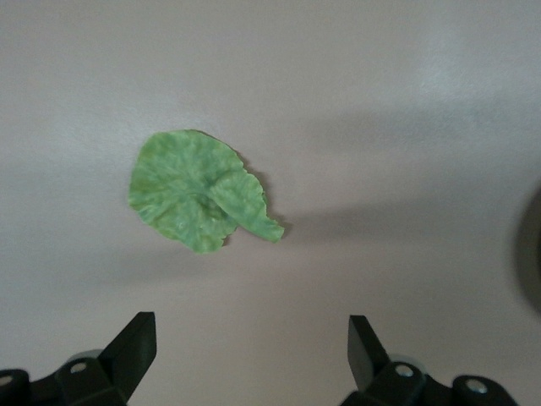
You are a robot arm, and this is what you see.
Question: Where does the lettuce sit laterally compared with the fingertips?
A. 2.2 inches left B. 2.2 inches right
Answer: A

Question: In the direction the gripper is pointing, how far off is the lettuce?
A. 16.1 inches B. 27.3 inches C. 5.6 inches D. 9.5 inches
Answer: C

